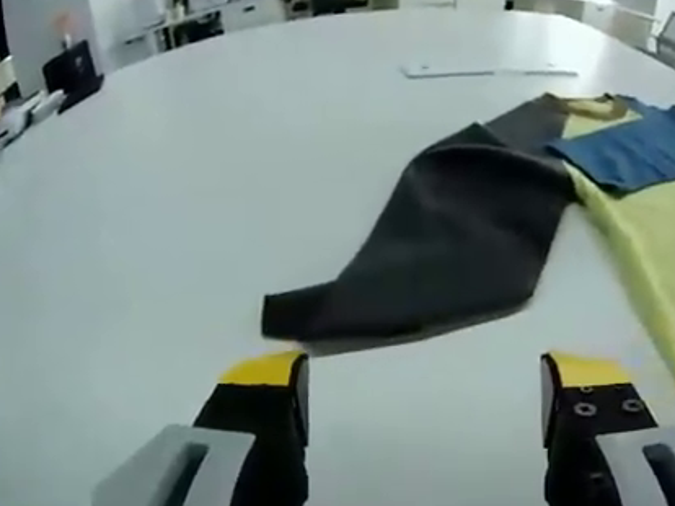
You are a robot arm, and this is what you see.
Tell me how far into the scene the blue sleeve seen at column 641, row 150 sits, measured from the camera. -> It's 9.4 inches away.
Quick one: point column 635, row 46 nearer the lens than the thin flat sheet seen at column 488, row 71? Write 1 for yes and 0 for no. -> 0
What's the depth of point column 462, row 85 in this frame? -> Looks like 15.0 inches.
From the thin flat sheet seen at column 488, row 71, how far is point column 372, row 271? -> Close to 15.4 inches.
